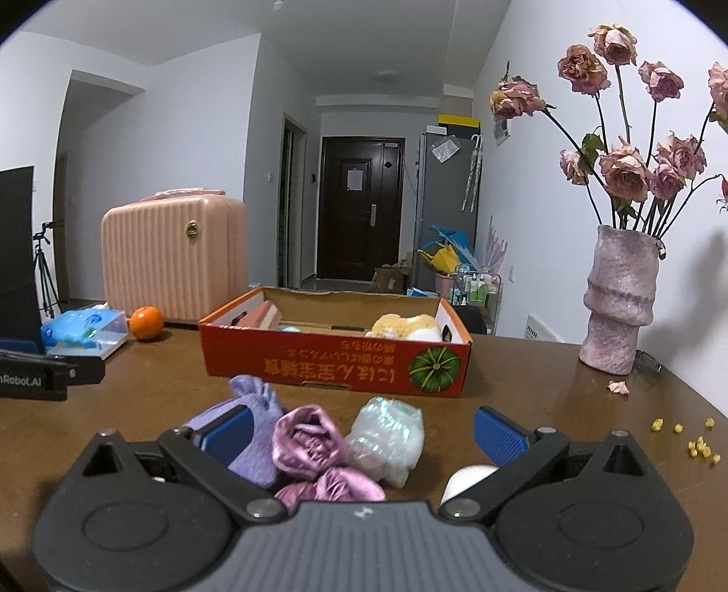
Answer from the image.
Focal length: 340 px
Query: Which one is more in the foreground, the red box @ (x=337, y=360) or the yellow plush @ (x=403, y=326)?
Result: The red box, it seems.
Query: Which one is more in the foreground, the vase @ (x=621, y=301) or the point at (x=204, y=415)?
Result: The point at (x=204, y=415), it seems.
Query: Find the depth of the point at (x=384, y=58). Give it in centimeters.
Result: Depth: 266.4 cm.
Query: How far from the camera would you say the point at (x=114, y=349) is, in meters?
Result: About 0.431 m.
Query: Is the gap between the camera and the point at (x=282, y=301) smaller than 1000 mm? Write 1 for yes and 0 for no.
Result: 1
